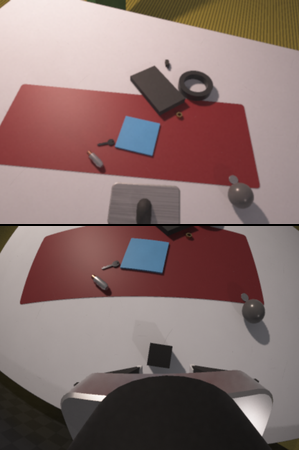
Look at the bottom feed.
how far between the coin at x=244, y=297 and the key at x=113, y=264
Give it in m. 0.332
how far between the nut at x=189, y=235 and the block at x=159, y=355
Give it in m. 0.340
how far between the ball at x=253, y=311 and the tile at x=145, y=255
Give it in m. 0.281
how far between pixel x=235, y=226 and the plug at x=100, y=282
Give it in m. 0.471
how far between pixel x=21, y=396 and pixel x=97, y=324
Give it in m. 0.445
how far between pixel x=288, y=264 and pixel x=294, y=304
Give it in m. 0.166
